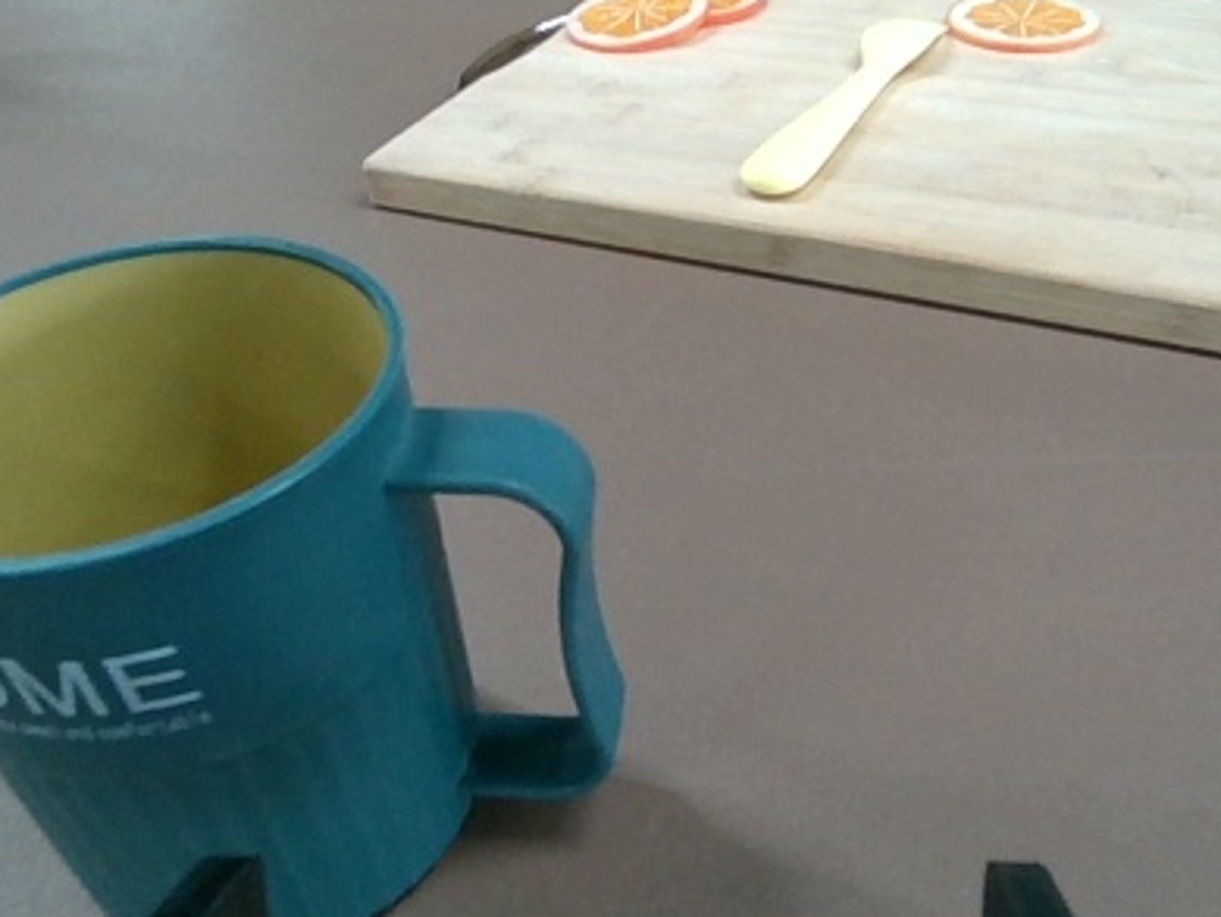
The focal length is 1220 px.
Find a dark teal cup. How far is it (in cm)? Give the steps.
Position in the image: (133, 489)
Opposite edges: (37, 274), (456, 832)
Span in the image = √((456 - 37)² + (832 - 274)²) = 698 px
True span ≈ 11.8 cm
Distance = focal length · true span / span in the image = 1220 · 11.8 / 698 = 20.6 cm
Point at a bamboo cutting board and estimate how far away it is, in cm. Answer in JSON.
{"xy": [1197, 179], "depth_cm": 37.5}
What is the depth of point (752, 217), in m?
0.369
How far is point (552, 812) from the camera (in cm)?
22.7
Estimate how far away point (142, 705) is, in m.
0.160
